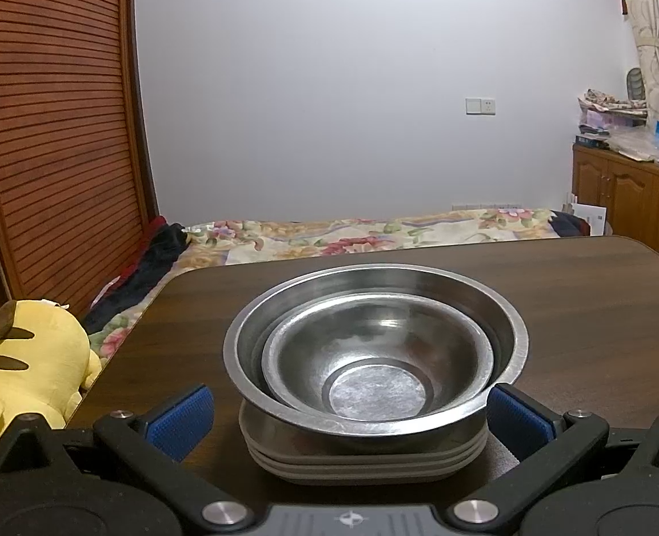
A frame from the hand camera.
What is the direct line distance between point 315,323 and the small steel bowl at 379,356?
about 50 mm
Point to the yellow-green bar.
no yellow-green bar in this image
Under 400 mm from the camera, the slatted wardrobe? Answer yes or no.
no
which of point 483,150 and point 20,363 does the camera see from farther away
point 483,150
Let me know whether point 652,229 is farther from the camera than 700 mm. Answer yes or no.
yes
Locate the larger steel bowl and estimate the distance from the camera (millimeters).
511,334, 217 mm
